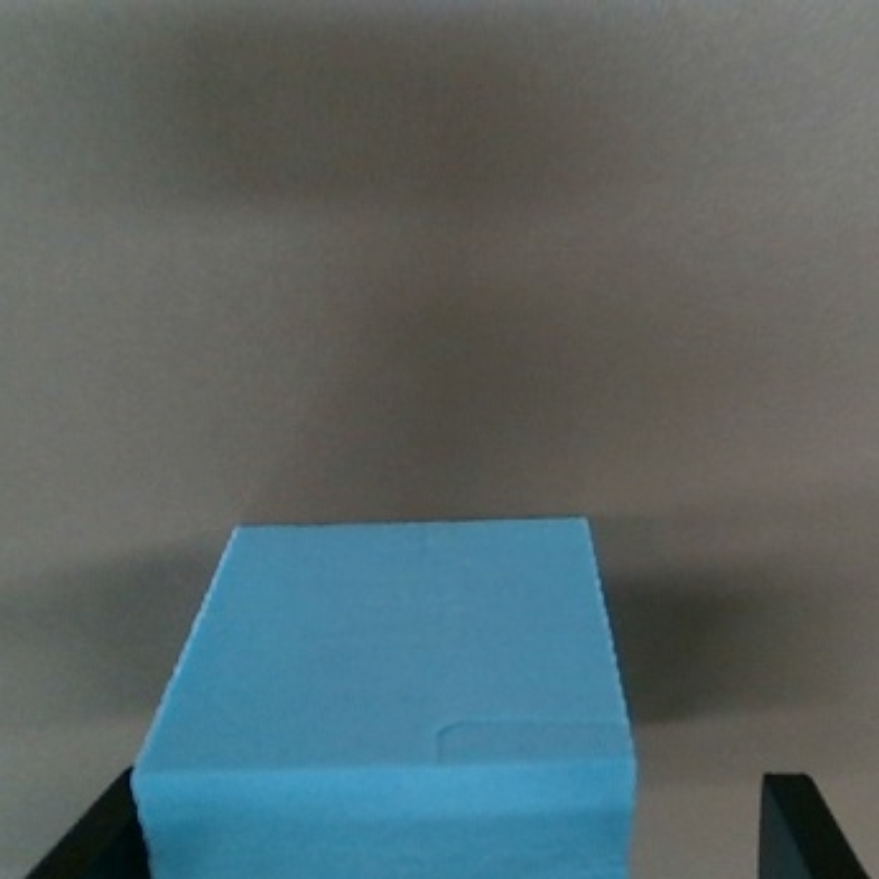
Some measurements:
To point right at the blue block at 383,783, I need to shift 0.8 centimetres left and 2.2 centimetres up.
